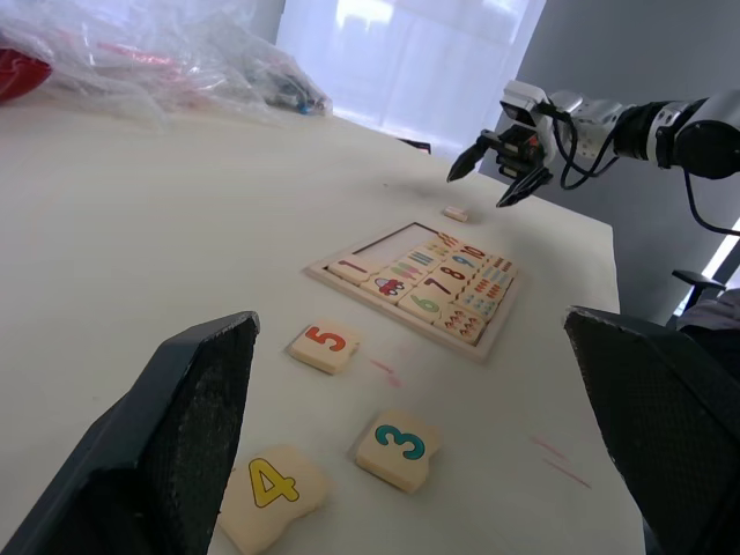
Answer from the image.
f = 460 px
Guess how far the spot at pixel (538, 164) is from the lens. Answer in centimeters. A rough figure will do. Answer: approx. 51 centimeters
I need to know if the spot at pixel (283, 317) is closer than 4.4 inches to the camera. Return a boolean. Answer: false
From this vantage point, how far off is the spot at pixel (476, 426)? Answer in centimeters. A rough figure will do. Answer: approx. 21 centimeters
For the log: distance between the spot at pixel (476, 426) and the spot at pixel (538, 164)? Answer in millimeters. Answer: approx. 385 millimeters
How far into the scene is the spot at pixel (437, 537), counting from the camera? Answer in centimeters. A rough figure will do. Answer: approx. 15 centimeters
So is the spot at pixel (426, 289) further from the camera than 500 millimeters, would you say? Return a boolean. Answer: false
